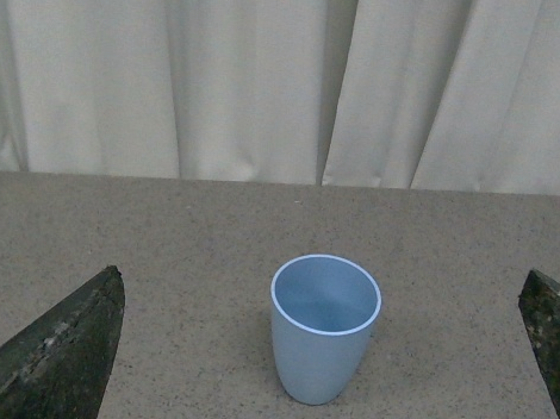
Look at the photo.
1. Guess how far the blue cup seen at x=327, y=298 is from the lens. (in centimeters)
Estimated at 39.2 centimeters.
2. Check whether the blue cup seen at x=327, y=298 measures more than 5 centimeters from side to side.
Yes.
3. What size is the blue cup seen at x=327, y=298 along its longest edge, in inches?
Maybe 4.5 inches.
